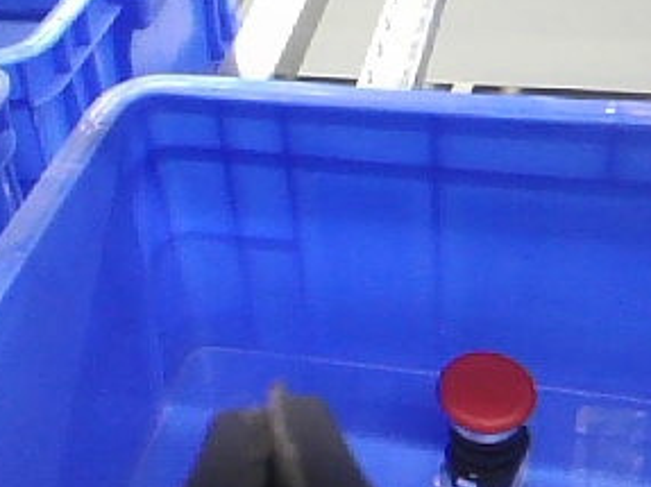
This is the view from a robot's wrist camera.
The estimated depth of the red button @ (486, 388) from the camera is 44.4 centimetres.
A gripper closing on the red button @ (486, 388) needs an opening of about 3.8 centimetres.
